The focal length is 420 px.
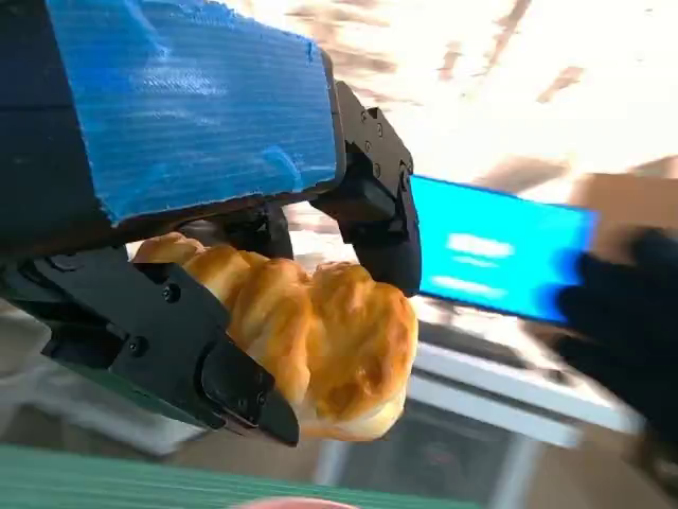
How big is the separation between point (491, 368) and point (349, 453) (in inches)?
18.17

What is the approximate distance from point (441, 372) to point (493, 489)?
382mm

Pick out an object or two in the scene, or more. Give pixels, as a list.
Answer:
- bread [318, 349]

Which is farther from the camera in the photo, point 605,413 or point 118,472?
point 605,413

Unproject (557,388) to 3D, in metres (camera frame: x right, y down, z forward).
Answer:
(0.540, 0.322, 1.011)

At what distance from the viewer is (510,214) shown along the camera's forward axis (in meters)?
1.18

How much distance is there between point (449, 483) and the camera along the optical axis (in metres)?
1.13

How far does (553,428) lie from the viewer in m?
1.02

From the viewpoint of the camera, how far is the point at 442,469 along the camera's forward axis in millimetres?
1127

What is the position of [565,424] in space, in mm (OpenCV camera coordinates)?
(560, 412, 1014)

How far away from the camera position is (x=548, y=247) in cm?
116.4

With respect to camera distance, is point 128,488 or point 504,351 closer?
point 128,488

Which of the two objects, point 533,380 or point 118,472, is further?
point 533,380

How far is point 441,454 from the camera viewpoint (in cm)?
112.4

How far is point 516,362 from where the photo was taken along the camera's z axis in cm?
112.3

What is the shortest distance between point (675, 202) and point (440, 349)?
2.94 m

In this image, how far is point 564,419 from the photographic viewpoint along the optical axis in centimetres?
101.5

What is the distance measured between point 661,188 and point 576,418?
287.1 centimetres
